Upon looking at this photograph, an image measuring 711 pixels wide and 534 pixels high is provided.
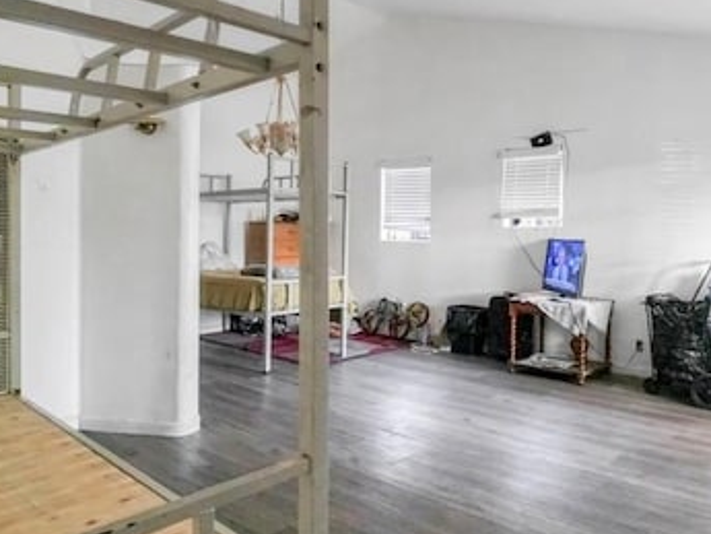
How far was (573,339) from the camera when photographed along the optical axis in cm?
484

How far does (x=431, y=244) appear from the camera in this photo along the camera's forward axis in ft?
21.2

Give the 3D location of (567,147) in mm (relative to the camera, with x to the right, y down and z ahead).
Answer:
(2092, -1173, 5201)

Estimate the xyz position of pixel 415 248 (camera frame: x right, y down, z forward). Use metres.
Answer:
(0.75, -0.23, 6.63)

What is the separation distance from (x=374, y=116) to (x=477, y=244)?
2213 mm

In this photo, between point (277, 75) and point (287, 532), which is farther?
point (287, 532)

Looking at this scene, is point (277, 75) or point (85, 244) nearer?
point (277, 75)

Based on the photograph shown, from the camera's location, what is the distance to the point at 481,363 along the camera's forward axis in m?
5.46

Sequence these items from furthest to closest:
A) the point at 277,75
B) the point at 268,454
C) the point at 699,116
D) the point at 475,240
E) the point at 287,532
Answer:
the point at 475,240, the point at 699,116, the point at 268,454, the point at 287,532, the point at 277,75

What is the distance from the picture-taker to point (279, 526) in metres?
2.52

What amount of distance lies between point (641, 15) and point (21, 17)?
448cm

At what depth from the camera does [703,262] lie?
4387 millimetres

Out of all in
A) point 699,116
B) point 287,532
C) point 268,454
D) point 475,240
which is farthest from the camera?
point 475,240

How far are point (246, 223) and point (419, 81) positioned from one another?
3118 millimetres

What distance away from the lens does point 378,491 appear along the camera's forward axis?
111 inches

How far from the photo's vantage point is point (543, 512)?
8.35 feet

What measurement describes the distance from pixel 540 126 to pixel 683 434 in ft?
10.4

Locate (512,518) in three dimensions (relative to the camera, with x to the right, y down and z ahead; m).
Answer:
(0.72, 1.14, 2.51)

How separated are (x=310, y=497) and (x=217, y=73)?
37.0 inches

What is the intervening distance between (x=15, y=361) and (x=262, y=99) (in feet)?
19.0

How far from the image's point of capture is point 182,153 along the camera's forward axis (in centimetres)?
363

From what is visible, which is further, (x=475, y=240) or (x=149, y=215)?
(x=475, y=240)

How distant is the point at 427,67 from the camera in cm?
633
